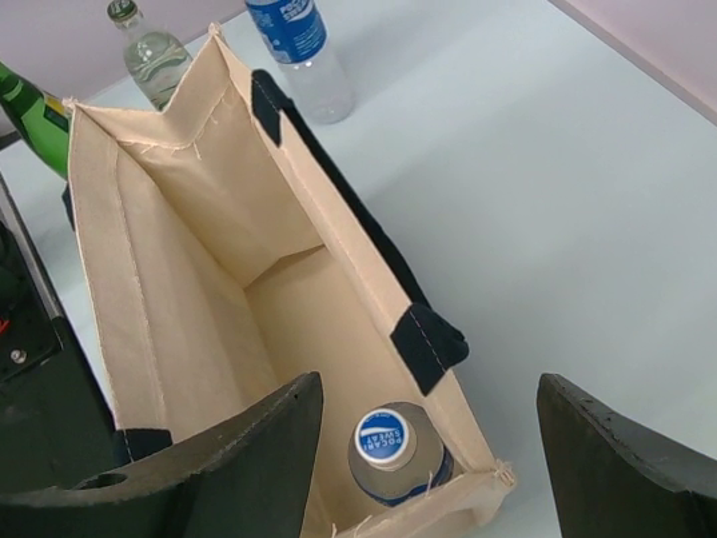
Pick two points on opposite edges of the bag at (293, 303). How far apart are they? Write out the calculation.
Physical size ≈ 15.8 cm
Opposite edges: (125, 428), (385, 236)
Size in pixels = √((385 - 125)² + (428 - 236)²) = 323 px
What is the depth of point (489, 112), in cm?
61.5
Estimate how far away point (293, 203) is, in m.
0.468
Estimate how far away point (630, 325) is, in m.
0.499
